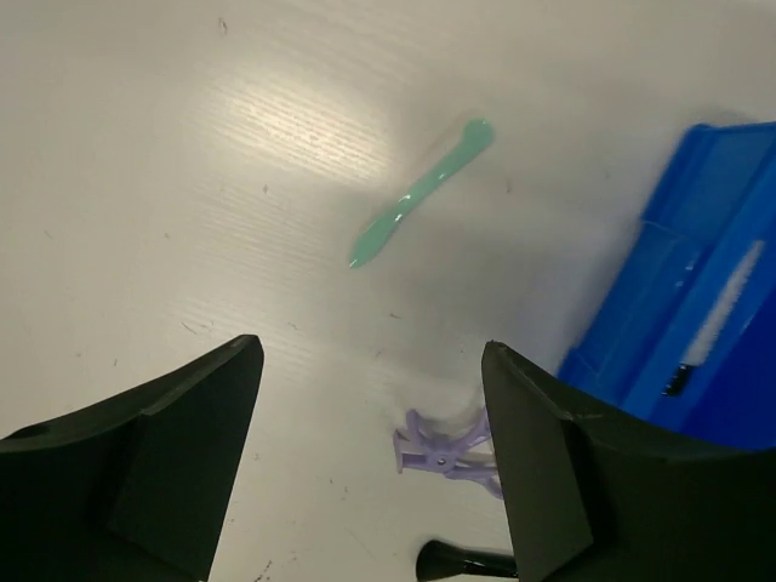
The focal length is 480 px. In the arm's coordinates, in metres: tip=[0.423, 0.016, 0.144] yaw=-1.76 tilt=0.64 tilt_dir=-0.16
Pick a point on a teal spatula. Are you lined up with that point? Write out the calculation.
Teal spatula: pixel (478, 133)
Spot straight below the gripper: (382, 271)
Error right in the image ≈ 0.049 m
Error up in the image ≈ 0.075 m
Image right, in the arm's axes = (cos(yaw), sin(yaw)) = (cos(-1.76), sin(-1.76)) = (-0.188, -0.982)
Image up, in the arm's axes = (-sin(yaw), cos(yaw)) = (0.982, -0.188)
Move = error right * image right + error up * image up = 0.049 * (-0.188, -0.982) + 0.075 * (0.982, -0.188) = (0.064, -0.062) m
Target = tip + move = (0.423, 0.016) + (0.064, -0.062) = (0.487, -0.046) m
Distance to move = sqrt(0.064^2 + (-0.062)^2) = 0.089 m
Lined up (within 0.02 m)? 0.089 >= 0.02, so no
